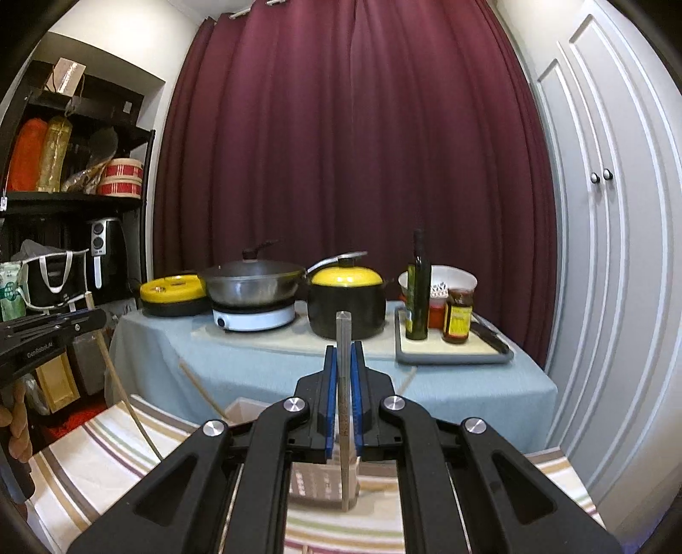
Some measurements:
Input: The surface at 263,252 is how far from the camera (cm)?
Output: About 106.5 cm.
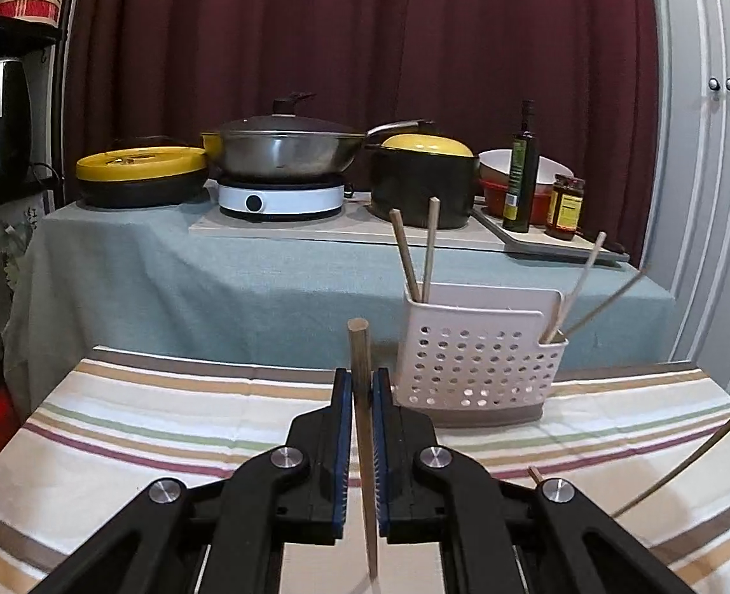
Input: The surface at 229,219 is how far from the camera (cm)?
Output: About 68.7 cm.
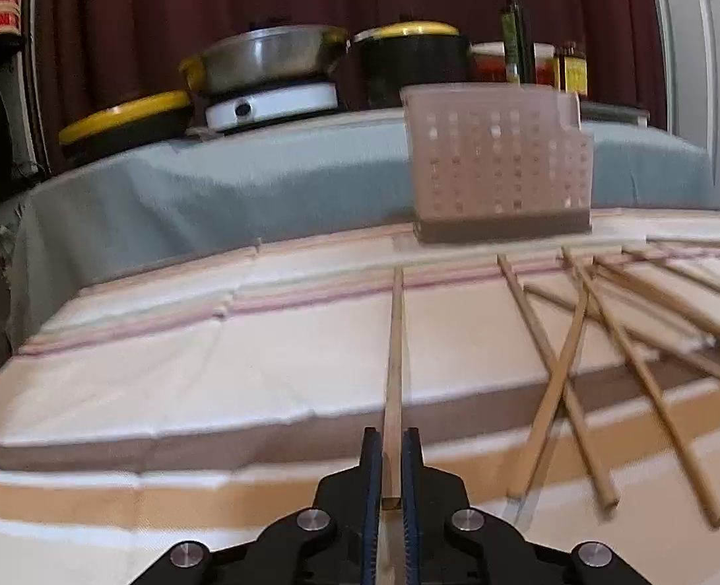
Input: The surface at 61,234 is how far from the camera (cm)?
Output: About 56.7 cm.
